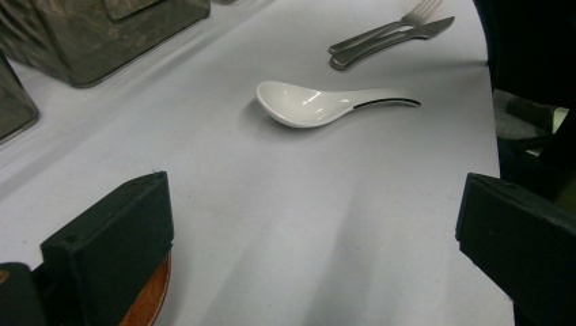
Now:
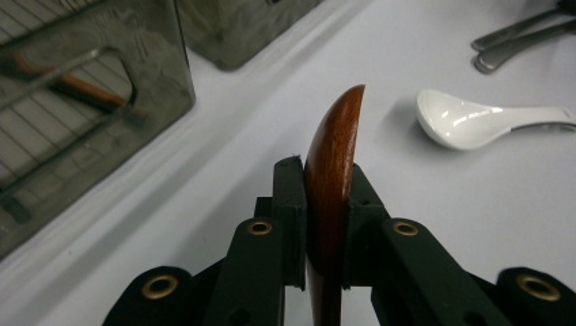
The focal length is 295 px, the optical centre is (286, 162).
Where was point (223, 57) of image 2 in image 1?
[75, 75]
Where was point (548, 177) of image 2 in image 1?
[392, 144]
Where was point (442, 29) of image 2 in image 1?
[302, 40]
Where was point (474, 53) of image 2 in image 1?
[330, 56]
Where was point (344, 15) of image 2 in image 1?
[211, 36]
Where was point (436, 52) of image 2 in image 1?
[296, 57]
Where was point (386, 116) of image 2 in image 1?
[242, 110]
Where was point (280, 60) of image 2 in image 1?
[141, 75]
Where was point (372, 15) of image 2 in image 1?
[238, 34]
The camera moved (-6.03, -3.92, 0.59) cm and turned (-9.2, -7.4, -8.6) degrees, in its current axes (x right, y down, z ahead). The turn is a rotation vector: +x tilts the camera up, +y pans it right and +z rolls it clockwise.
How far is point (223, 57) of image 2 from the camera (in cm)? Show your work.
In image 1: (75, 75)
Lens distortion: small
With the camera's turn undone = (75, 75) rotated by (9.2, 7.4, 8.6) degrees = (134, 1)
Shift in x = 134 − 223 = -89 px
Pixels from centre = 134 − 286 = -152 px
Depth = (focal length × move right − pixels from centre × move ahead) / shift = (295 × (-6.03) − (-152) × 0.59) / (-89) = (-1778.85 − (-89.68)) / (-89) = -1689.17 / (-89) = 19.0 cm
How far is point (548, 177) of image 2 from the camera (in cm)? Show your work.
In image 1: (392, 144)
Lens distortion: small
With the camera's turn undone = (392, 144) rotated by (9.2, 7.4, 8.6) degrees = (445, 114)
Shift in x = 445 − 548 = -103 px
Pixels from centre = 445 − 286 = 159 px
Depth = (focal length × move right − pixels from centre × move ahead) / shift = (295 × (-6.03) − 159 × 0.59) / (-103) = (-1778.85 − 93.81) / (-103) = -1872.66 / (-103) = 18.2 cm
